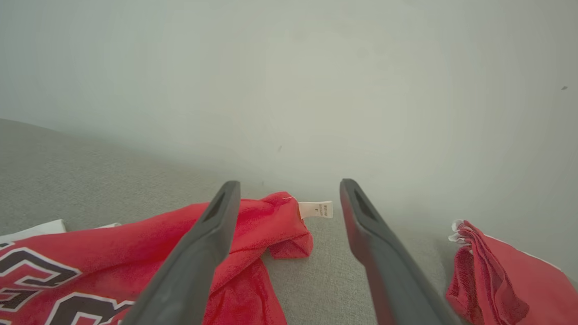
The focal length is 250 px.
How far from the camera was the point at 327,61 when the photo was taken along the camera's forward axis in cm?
37.9

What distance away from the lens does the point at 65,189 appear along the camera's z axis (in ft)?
1.04

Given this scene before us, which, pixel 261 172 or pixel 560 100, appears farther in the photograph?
pixel 261 172

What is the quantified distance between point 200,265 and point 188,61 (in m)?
0.44

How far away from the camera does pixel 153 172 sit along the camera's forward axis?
381 mm

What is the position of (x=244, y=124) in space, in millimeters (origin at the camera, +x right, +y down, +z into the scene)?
(-80, -68, 463)

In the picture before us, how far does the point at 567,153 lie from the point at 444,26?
0.859ft

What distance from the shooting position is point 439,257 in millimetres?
289

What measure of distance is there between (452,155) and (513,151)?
0.08 meters

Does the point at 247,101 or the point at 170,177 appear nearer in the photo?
the point at 170,177

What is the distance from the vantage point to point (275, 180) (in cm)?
49.6

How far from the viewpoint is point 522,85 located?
32.0cm

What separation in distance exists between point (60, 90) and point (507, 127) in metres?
0.84

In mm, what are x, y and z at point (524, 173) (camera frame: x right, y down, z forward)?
(367, 16, 362)

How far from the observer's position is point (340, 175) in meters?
0.45

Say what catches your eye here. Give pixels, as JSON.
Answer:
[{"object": "small white tag", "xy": [316, 209]}]

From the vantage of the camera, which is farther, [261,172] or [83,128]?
[83,128]

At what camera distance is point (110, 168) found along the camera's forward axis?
0.38 meters
